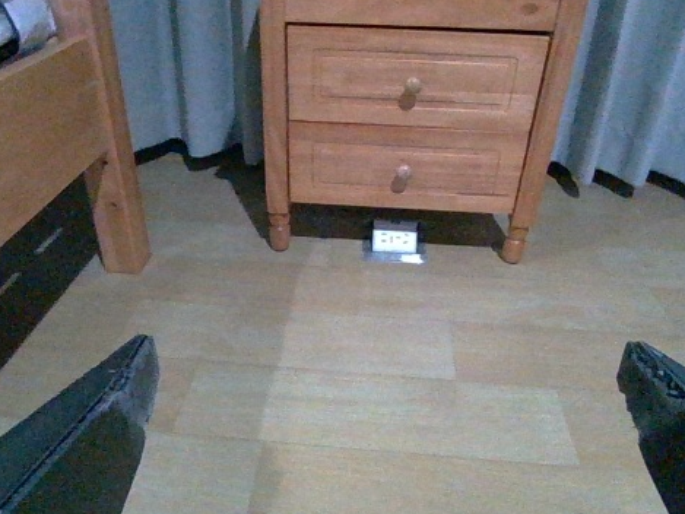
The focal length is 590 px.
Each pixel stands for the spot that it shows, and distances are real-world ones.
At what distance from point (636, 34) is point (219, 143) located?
0.84 m

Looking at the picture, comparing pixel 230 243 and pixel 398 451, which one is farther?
pixel 230 243

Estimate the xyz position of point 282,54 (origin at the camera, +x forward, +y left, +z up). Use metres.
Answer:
(0.831, 0.086, 0.292)

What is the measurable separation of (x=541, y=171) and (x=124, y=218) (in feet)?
2.13

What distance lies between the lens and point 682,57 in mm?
1079

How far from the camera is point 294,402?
0.76 meters

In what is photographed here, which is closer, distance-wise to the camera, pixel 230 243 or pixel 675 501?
pixel 675 501

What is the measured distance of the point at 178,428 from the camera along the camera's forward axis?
0.72m

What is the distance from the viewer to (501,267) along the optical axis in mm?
1025

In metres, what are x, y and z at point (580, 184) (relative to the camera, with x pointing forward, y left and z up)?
(1.303, -0.532, 0.162)

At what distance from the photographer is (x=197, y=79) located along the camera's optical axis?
1138 mm

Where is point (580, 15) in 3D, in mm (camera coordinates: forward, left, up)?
(780, -323, 328)

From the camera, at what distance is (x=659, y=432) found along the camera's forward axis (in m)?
0.09

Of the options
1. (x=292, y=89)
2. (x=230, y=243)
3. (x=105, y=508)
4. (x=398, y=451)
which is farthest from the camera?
(x=230, y=243)

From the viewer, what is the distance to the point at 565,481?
671 mm

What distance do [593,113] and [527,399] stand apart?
639 mm

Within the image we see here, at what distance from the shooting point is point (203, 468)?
66.9 centimetres

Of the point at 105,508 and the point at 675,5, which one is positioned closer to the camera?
the point at 105,508

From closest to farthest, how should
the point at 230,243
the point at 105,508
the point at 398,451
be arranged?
the point at 105,508 < the point at 398,451 < the point at 230,243

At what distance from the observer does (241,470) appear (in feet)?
2.19

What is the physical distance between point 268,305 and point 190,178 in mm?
490

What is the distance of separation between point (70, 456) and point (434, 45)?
0.83 meters

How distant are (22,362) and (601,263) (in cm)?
94.7
